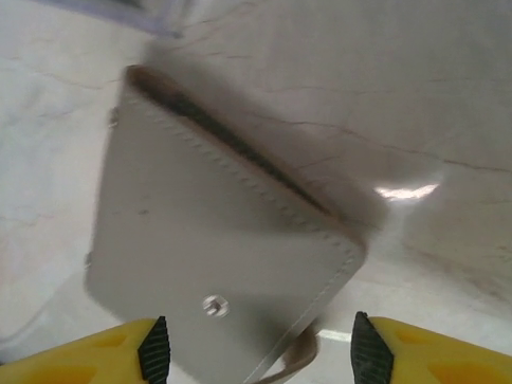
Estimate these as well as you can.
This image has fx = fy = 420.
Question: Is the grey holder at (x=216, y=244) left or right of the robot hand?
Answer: It's left for the grey holder at (x=216, y=244).

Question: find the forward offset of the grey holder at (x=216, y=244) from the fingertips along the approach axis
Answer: Approx. 1.2 inches.

